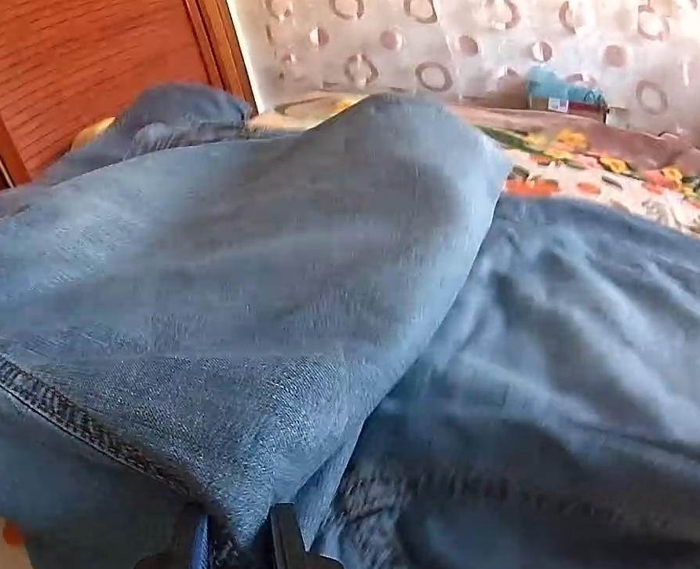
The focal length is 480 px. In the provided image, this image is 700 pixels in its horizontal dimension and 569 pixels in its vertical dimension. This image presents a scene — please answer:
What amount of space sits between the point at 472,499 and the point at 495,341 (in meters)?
0.07

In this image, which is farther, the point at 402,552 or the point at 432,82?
the point at 432,82

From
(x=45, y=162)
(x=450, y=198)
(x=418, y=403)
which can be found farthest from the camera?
(x=45, y=162)

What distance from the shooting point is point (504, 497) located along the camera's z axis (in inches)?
6.19

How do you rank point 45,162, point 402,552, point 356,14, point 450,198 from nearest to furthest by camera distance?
point 402,552 < point 450,198 < point 45,162 < point 356,14

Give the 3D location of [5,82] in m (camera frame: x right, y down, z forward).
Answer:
(-0.616, -0.441, 0.720)

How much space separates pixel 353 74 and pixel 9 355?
219.1cm

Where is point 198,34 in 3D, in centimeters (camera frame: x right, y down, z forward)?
(-37.3, -73.3, 121.6)

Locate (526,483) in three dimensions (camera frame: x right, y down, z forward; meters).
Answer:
(0.066, 0.067, 0.158)

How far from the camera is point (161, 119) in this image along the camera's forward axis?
46.5 cm

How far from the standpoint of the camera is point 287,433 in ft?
0.41

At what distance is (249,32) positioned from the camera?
6.947 ft

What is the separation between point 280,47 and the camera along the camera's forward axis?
2.13 meters

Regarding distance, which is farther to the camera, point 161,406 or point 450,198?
point 450,198

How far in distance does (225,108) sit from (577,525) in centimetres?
46.7

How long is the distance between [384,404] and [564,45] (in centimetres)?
202.0

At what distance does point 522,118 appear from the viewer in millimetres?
1255

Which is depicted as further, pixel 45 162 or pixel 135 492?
pixel 45 162

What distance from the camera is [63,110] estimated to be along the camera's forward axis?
86.3 centimetres

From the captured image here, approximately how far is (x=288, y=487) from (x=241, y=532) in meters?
0.02

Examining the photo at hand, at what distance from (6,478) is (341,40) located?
7.269 feet

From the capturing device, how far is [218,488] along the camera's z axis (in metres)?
0.11

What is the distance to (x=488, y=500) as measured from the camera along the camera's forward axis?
0.16m
